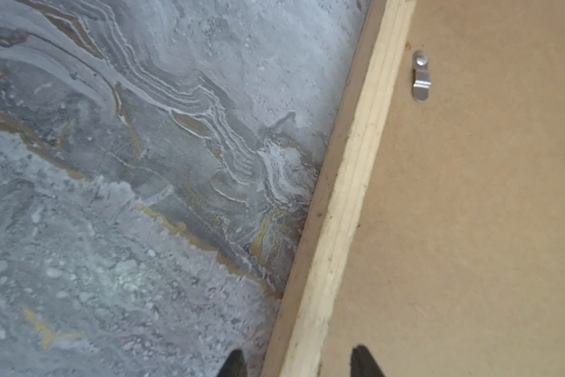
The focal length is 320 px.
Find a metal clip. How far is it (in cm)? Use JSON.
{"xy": [419, 61], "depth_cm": 15.2}
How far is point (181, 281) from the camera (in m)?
0.124
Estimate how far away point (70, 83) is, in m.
0.116
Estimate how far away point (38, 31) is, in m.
0.114
